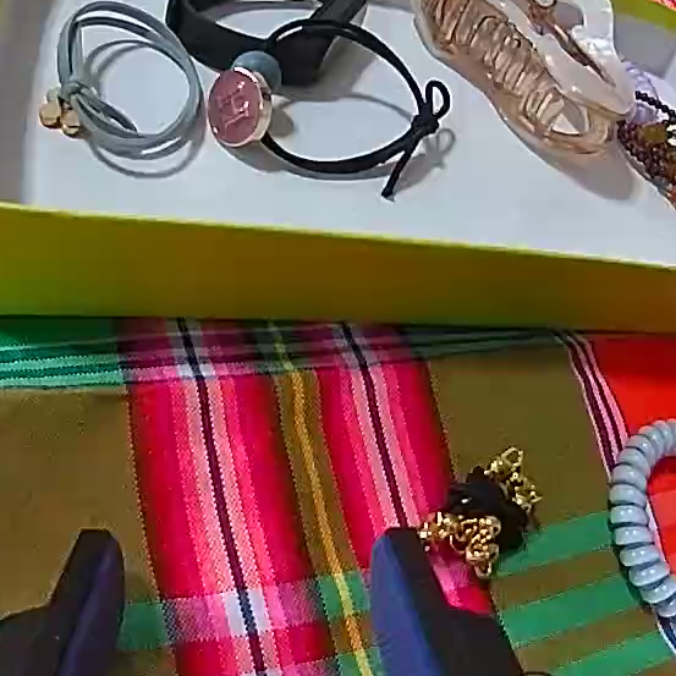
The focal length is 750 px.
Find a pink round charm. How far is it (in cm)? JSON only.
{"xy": [237, 102], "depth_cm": 18.1}
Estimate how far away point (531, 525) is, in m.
0.153
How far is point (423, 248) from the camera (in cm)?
14.4
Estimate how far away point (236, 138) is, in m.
0.185
